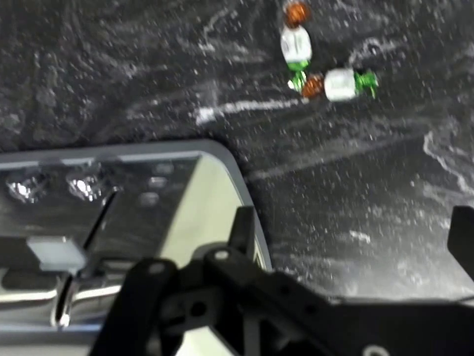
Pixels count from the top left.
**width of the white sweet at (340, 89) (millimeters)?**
About 23 mm

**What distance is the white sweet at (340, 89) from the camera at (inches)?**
About 10.6 in

